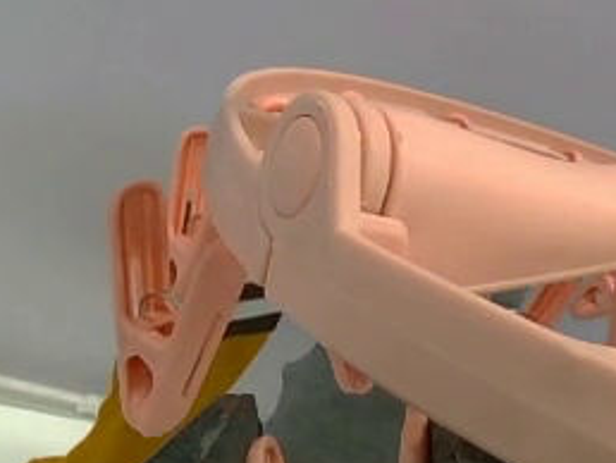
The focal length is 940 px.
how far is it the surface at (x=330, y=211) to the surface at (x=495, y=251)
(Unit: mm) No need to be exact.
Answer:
Roughly 33 millimetres
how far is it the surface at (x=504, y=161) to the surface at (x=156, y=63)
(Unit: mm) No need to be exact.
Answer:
Roughly 310 millimetres
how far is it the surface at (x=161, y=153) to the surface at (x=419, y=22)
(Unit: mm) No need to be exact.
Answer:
Roughly 140 millimetres
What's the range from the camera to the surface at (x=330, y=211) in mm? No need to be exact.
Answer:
Roughly 133 millimetres
